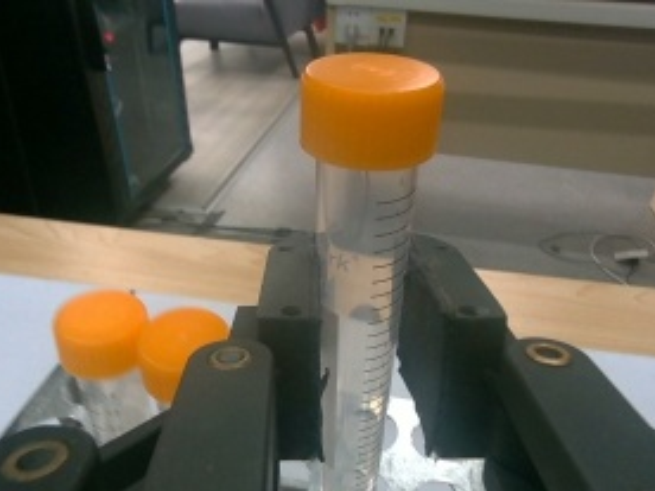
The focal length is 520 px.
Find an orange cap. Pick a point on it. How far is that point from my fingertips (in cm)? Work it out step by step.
Where the fingertips would meet: at (363, 314), depth ~ 11.2 cm
Orange cap: at (373, 93), depth ~ 6.2 cm
Forward = object depth - fingertip depth = 6.2 - 11.2 = -5.0 cm
Right of the fingertips ~ -0.3 cm
Down from the fingertips ~ -3.0 cm
Distance = sqrt(forward**2 + right**2 + down**2) = sqrt((-5.0)**2 + (-0.3)**2 + (-3.0)**2) = 5.8 cm
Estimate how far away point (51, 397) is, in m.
0.257
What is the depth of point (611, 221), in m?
1.830
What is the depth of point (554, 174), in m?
2.153
